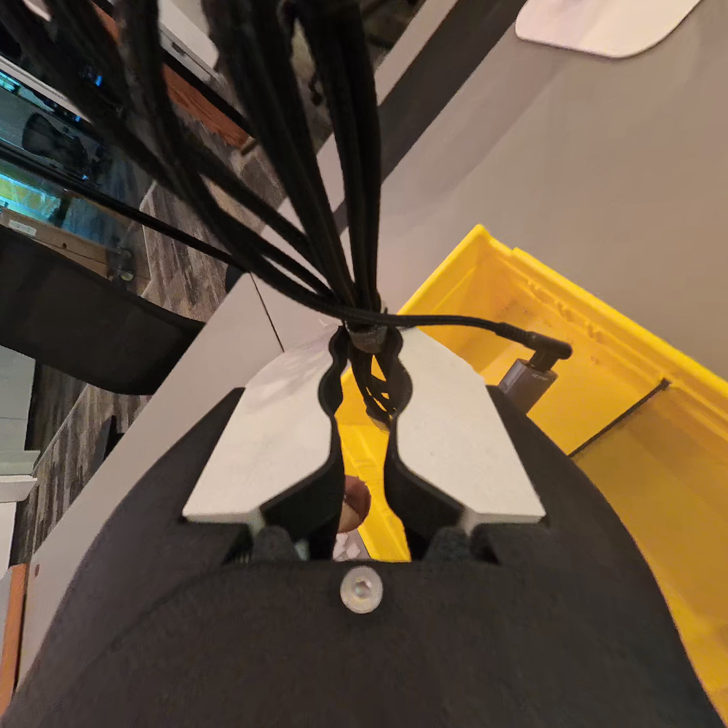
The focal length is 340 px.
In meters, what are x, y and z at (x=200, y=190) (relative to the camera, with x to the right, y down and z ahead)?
(-0.029, -0.031, 0.060)

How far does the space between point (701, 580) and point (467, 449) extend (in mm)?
254

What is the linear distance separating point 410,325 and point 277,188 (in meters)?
2.170

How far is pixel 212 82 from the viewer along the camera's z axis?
3059 mm

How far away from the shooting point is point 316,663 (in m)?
0.043

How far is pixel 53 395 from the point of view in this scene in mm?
4128

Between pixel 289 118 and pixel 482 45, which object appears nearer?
pixel 289 118

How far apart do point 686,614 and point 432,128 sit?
1.661 ft

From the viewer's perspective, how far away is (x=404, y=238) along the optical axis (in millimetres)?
411

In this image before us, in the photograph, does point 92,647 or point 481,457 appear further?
point 481,457

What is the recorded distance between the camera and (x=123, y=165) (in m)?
4.475

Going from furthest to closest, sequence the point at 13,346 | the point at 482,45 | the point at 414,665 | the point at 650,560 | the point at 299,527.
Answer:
1. the point at 13,346
2. the point at 482,45
3. the point at 650,560
4. the point at 299,527
5. the point at 414,665

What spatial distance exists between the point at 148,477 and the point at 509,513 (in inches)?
2.79

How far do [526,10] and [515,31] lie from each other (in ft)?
0.077

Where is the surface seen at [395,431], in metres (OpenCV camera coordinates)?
(0.007, 0.016, 0.080)

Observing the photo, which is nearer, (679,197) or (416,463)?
(416,463)

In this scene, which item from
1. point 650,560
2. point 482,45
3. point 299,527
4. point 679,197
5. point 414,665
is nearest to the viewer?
point 414,665

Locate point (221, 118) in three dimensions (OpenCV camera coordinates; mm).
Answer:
(-936, -1619, 2185)

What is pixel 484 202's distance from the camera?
13.91 inches

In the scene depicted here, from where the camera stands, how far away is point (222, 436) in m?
0.079

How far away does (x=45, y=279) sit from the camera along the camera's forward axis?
77.1cm

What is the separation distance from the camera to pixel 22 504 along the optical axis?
389.6 centimetres

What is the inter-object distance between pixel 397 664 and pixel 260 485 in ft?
0.123
